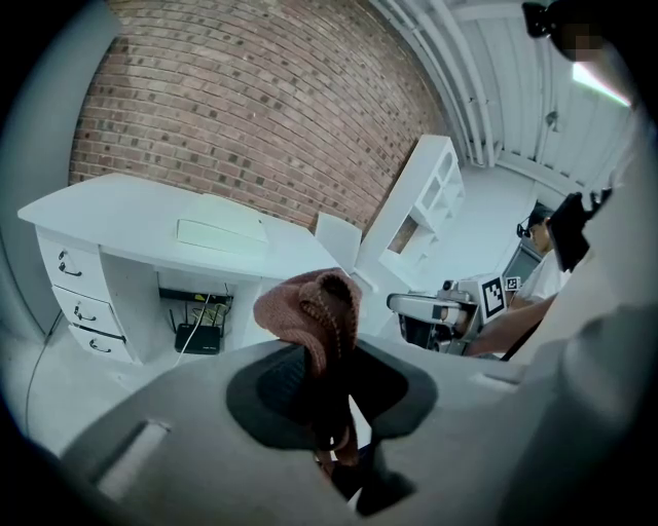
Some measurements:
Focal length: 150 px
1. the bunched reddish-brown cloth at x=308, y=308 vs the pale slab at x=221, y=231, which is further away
The pale slab, by depth.
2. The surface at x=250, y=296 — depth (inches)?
21.7 in or so.
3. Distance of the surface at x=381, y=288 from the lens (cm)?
Its depth is about 113.9 cm.
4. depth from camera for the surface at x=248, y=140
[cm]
Its depth is about 63.4 cm.
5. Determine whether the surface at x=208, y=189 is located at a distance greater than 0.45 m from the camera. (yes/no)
yes
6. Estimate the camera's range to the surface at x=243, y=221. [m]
It's about 0.461 m away.
